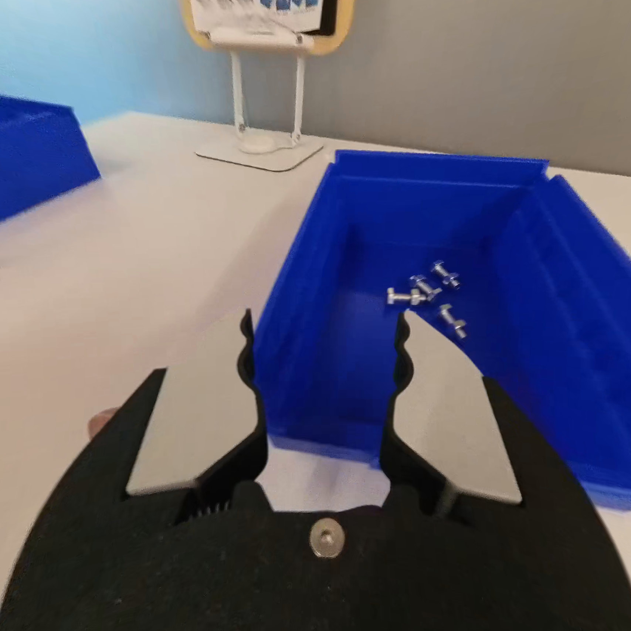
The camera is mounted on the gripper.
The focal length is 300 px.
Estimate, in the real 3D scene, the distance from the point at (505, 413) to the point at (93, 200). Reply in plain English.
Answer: Straight-line distance, the point at (505, 413) to the point at (93, 200): 613 millimeters.
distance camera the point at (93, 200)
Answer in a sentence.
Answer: The point at (93, 200) lies at roughly 492 millimeters from the camera.
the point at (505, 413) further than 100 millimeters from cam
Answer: No
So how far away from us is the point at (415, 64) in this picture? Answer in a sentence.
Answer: The photo places the point at (415, 64) at a depth of 523 millimeters.
